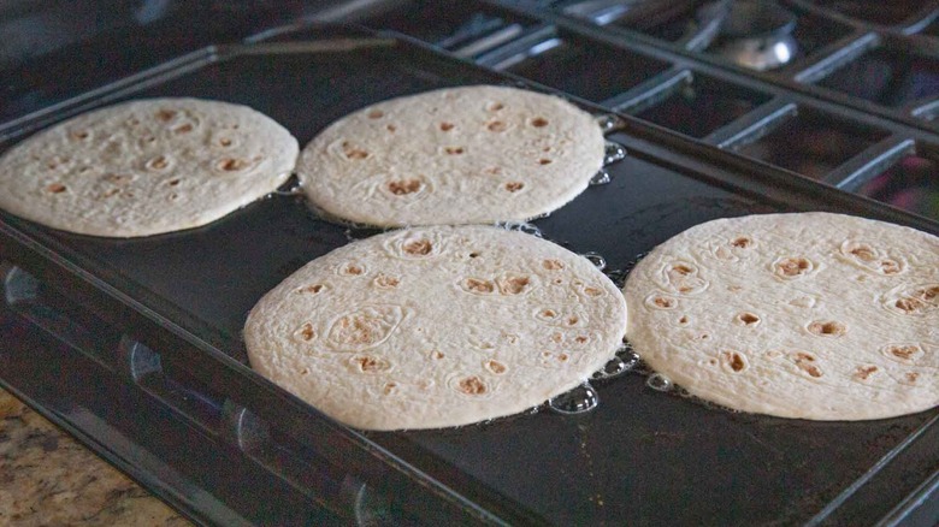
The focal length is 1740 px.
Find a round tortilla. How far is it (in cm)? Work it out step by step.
Position in the image: (436, 327)
Endpoints: (248, 342), (624, 313)
Apparent size = √((624 − 248)² + (342 − 313)²) = 377 px
Real size ≈ 16.3 cm
Depth = focal length × real size ÷ apparent size = 1740 × 16.3 ÷ 377 = 75.2 cm
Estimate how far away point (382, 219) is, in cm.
83.3
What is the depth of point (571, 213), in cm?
84.3
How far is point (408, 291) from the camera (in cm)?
77.5
